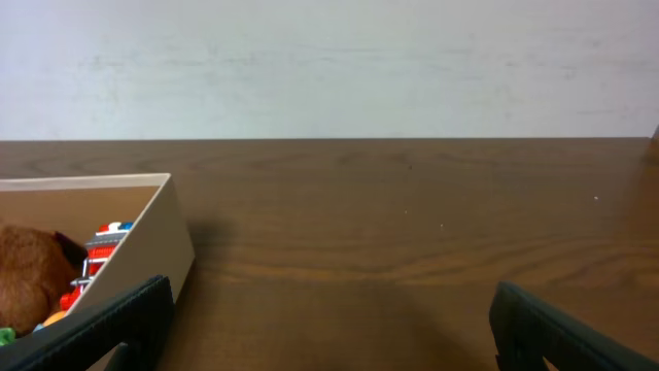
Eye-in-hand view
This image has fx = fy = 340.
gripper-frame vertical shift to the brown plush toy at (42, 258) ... Down: 3.6 in
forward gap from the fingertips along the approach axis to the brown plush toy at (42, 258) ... 5.6 in
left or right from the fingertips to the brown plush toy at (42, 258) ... Left
